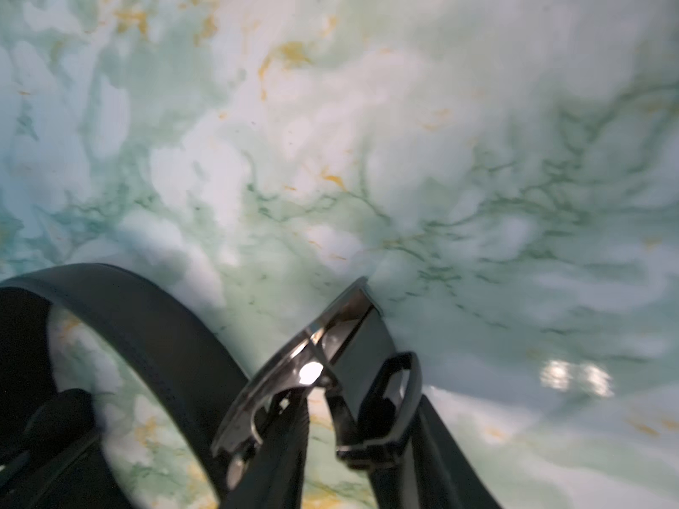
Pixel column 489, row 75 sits 8.0 cm from the camera.
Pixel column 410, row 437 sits 7.8 cm from the camera.
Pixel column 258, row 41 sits 10.4 cm from the camera.
